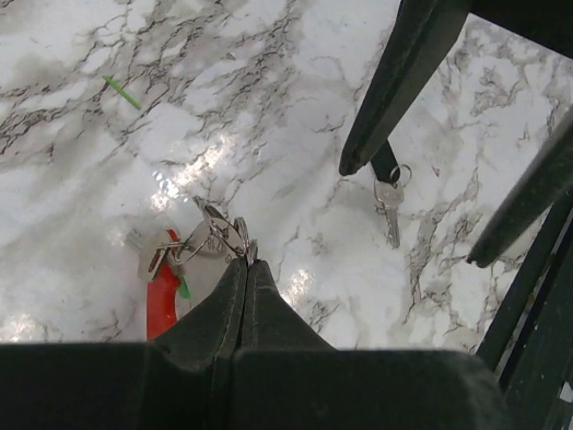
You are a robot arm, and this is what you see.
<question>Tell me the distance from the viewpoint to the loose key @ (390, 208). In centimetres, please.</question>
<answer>31.7 centimetres</answer>
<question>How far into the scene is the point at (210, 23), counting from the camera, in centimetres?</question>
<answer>29.1 centimetres</answer>
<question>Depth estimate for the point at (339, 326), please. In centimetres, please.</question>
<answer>27.3 centimetres</answer>
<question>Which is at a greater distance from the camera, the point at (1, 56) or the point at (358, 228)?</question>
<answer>the point at (358, 228)</answer>
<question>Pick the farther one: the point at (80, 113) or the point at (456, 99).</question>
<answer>the point at (456, 99)</answer>
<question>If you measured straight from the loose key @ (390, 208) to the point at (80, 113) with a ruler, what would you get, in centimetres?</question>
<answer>21.5 centimetres</answer>
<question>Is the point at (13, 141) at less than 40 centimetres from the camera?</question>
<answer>yes</answer>
